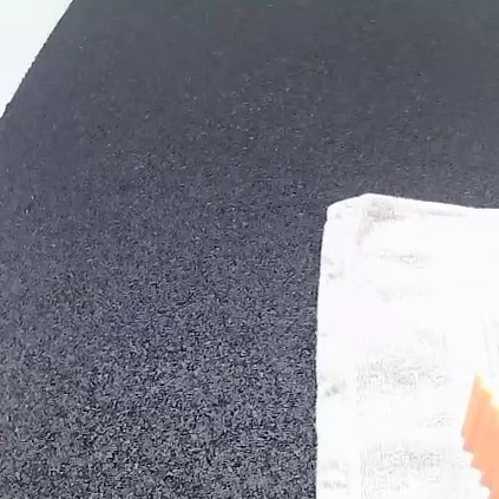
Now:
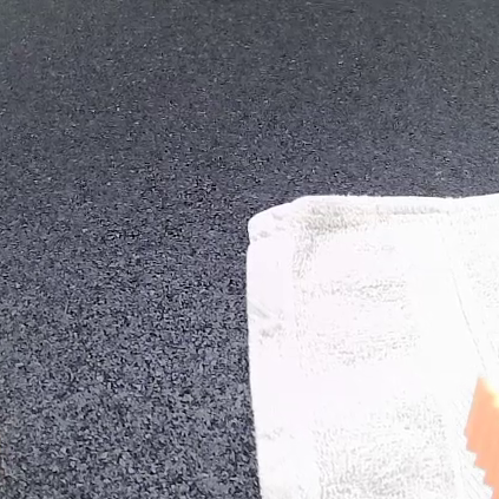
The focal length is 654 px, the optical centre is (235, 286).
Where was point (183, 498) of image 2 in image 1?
[262, 374]
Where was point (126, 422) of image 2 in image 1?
[228, 324]
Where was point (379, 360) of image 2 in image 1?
[408, 303]
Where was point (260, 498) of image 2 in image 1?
[316, 379]
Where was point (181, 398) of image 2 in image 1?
[268, 312]
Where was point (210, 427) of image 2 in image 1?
[287, 332]
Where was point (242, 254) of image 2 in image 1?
[321, 229]
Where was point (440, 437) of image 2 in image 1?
[446, 356]
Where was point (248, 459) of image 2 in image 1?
[310, 354]
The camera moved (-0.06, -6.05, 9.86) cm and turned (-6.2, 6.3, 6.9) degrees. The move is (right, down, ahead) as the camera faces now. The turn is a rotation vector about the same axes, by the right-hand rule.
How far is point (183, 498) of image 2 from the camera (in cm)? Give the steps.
Same point in image 1: (262, 374)
Lens distortion: too large to triangulate
Depth by eye: about 20.2 cm
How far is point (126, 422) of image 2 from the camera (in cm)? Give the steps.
Same point in image 1: (228, 324)
Lens distortion: too large to triangulate
Depth by eye: about 21.8 cm
